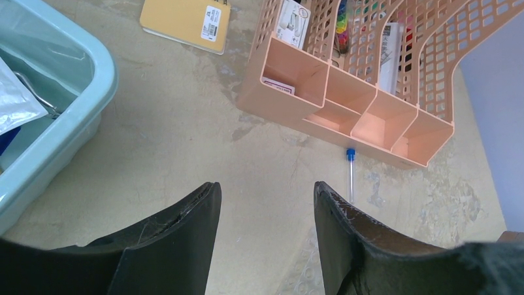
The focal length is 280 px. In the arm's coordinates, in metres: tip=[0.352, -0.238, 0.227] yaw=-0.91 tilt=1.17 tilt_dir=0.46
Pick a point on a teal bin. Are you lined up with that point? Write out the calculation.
Teal bin: pixel (49, 49)
Where the gripper would land if lowered vertically: (195, 209)
Error right in the picture ≈ -0.139 m
Error up in the picture ≈ 0.110 m
Picture right, in the arm's axes = (cos(yaw), sin(yaw)) = (cos(-0.91), sin(-0.91)) = (0.614, -0.790)
Picture up, in the arm's axes = (-sin(yaw), cos(yaw)) = (0.790, 0.614)
Move = error right × picture right + error up × picture up = -0.139 × (0.614, -0.790) + 0.110 × (0.790, 0.614) = (0.002, 0.177) m
New position = tip + move = (0.352, -0.238) + (0.002, 0.177) = (0.354, -0.061) m
Distance to move = √(0.002² + 0.177²) = 0.177 m
Lined up (within 0.02 m)? 0.177 ≥ 0.02, so no
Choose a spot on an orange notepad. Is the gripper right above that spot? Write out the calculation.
Orange notepad: pixel (185, 14)
Where the gripper would land if lowered vertically: (195, 209)
Error right in the picture ≈ -0.039 m
Error up in the picture ≈ 0.247 m
Picture right, in the arm's axes = (cos(yaw), sin(yaw)) = (cos(-0.91), sin(-0.91)) = (0.614, -0.790)
Picture up, in the arm's axes = (-sin(yaw), cos(yaw)) = (0.790, 0.614)
Move = error right × picture right + error up × picture up = -0.039 × (0.614, -0.790) + 0.247 × (0.790, 0.614) = (0.171, 0.182) m
New position = tip + move = (0.352, -0.238) + (0.171, 0.182) = (0.523, -0.056) m
Distance to move = √(0.171² + 0.182²) = 0.250 m
Lined up (within 0.02 m)? 0.250 ≥ 0.02, so no
